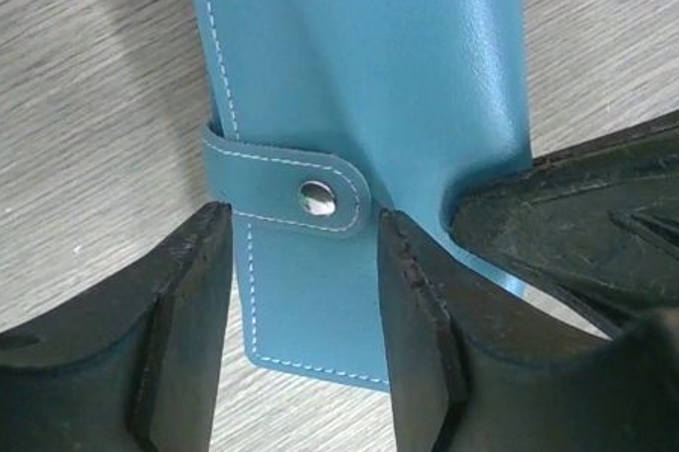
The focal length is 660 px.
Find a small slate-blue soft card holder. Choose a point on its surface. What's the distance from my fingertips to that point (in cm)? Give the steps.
Where the fingertips would meet: pixel (302, 220), depth ≈ 14.9 cm
Small slate-blue soft card holder: pixel (363, 43), depth ≈ 13.2 cm
Forward = object depth - fingertip depth = 13.2 - 14.9 = -1.7 cm
Right of the fingertips ≈ 1.3 cm
Down from the fingertips ≈ -3.8 cm
Straight-line distance = sqrt(forward^2 + right^2 + down^2) = sqrt((-1.7)^2 + 1.3^2 + (-3.8)^2) = 4.4 cm
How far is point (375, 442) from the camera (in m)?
0.273
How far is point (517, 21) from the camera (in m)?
0.128
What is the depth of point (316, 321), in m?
0.162
